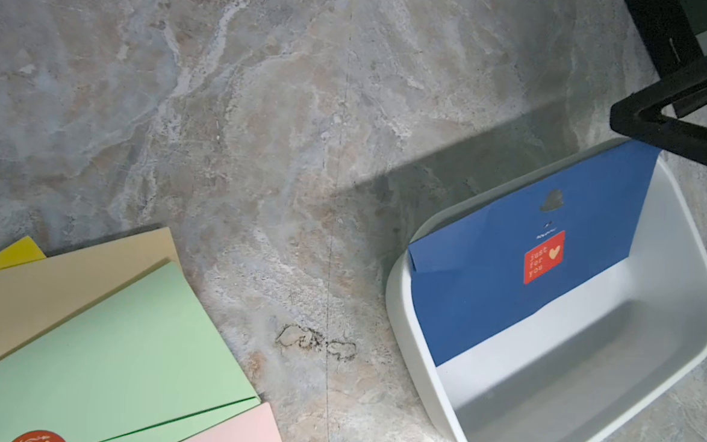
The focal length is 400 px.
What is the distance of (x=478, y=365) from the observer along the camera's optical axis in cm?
29.4

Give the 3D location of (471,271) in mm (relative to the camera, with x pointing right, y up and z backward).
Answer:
(74, -31, -249)

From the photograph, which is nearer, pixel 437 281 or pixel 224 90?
pixel 437 281

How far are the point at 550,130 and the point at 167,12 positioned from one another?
31.5 cm

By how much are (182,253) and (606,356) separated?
33.8cm

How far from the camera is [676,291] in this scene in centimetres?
31.5

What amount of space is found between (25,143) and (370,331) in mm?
238

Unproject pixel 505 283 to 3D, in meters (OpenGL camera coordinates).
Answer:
(0.103, -0.041, -0.267)

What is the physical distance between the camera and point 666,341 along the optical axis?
304 millimetres

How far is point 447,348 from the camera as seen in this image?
0.262 meters

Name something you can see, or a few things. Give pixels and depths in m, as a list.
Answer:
- blue envelope (517,274): 0.269 m

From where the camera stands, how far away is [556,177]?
25.8 cm

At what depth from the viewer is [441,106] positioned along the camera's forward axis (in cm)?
34.4

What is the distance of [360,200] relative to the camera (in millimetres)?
304

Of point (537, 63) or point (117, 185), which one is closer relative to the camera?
point (117, 185)

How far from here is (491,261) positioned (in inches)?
9.98

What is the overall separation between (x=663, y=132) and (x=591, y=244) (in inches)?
3.27

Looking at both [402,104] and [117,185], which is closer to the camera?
[117,185]
